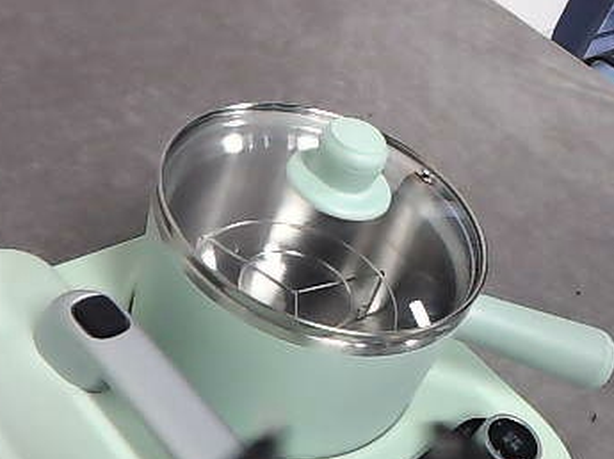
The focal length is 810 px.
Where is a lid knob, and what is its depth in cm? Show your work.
Location: (337, 175)
Endpoints: (320, 140), (383, 213)
Apparent span = √((383 − 320)² + (213 − 140)²) = 96 px
True span ≈ 4.2 cm
Distance from the camera = focal length × true span / apparent span = 810 × 4.2 / 96 = 35.4 cm
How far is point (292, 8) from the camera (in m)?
0.843
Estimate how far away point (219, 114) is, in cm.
39.5
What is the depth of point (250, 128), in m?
0.405
